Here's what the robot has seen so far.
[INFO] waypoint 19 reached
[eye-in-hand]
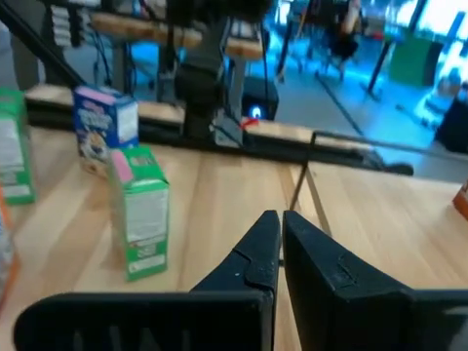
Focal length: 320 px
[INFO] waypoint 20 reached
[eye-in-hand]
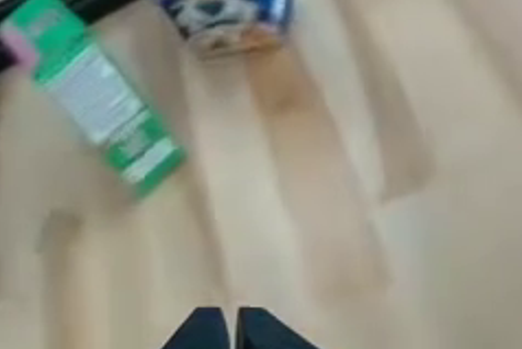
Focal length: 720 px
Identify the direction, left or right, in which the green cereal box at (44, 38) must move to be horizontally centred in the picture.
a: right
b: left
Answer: a
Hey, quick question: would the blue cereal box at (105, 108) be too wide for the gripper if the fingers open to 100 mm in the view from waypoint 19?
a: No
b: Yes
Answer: a
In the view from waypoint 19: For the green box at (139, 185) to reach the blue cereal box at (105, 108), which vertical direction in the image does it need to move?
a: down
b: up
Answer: b
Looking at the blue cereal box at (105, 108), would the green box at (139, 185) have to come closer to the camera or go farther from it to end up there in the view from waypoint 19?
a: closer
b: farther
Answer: b
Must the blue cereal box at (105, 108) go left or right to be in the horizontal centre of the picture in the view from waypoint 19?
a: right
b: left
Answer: a
